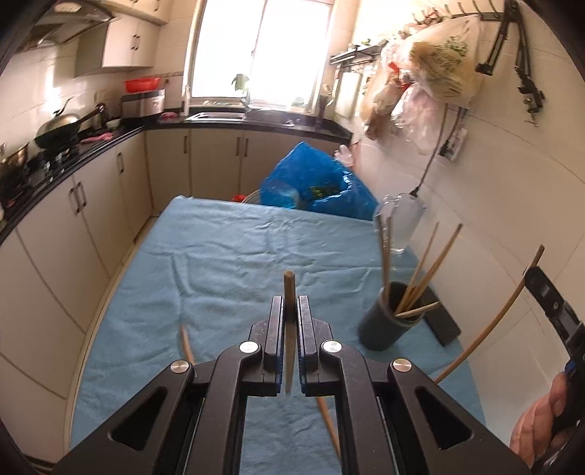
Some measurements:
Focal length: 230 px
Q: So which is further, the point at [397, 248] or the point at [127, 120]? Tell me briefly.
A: The point at [127, 120] sits farther back.
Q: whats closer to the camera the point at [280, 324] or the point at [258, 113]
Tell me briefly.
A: The point at [280, 324], by the look of it.
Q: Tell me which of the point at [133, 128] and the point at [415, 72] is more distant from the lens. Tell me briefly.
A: The point at [133, 128] is deeper.
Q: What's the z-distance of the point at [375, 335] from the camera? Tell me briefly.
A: The camera is 0.317m from the point at [375, 335].
